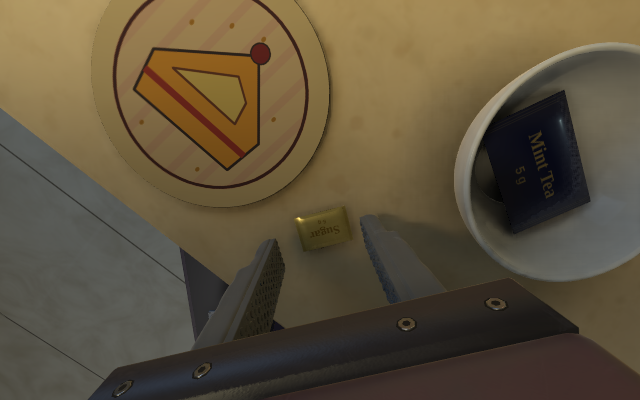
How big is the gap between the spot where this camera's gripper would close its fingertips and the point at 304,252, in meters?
0.033

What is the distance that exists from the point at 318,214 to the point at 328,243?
0.96 inches

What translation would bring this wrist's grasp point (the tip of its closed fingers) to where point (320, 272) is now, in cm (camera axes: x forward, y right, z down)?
(3.2, -0.1, 2.9)

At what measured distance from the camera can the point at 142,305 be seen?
1.064 meters

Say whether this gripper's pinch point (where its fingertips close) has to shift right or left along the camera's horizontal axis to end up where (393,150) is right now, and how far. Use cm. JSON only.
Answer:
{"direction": "right", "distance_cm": 5.2}

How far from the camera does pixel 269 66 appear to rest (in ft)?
0.577

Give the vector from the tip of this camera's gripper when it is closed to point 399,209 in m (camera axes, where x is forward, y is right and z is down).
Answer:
(0.021, 0.059, -0.022)

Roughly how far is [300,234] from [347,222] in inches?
1.45

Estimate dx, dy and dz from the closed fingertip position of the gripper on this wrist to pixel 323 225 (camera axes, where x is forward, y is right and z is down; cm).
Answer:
(1.9, 0.2, -1.0)

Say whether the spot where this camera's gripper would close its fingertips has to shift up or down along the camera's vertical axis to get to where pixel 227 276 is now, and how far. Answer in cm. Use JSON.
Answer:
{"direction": "down", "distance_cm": 3.2}

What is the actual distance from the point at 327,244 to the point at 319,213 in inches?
1.01

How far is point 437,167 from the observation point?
19.7 centimetres

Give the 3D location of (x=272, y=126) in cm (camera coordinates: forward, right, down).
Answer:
(18.5, -3.3, -5.1)

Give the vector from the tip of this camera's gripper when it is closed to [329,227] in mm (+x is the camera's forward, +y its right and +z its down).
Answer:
(19, 6, -9)

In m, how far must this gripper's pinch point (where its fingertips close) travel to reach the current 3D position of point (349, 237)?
0.031

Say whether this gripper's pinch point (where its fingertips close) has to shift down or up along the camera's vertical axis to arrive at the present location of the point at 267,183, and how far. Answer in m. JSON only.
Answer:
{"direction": "up", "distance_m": 0.042}

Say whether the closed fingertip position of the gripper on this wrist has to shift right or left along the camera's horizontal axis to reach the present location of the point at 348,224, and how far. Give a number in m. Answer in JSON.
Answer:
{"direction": "right", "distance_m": 0.021}

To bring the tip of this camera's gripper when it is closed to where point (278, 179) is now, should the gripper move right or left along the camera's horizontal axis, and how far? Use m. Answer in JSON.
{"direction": "left", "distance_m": 0.031}

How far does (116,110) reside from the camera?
0.181m

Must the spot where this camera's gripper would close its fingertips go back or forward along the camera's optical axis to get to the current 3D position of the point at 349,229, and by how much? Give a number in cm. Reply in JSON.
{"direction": "forward", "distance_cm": 2.1}
